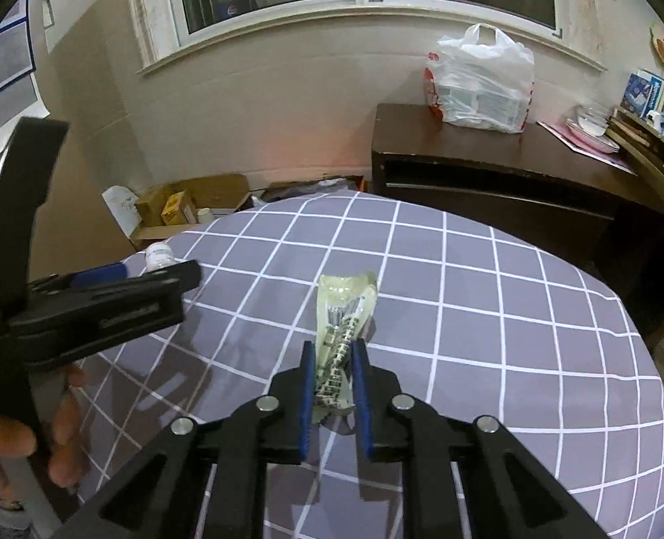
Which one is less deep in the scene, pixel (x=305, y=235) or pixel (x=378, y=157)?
pixel (x=305, y=235)
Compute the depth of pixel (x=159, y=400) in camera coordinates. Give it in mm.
approximately 124 mm
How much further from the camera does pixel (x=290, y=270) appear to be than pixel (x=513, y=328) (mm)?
approximately 49 mm
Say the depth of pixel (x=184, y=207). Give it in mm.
approximately 1011 mm
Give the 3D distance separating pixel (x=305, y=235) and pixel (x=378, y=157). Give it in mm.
approximately 320 mm
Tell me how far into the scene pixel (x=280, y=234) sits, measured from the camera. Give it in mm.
approximately 210 mm
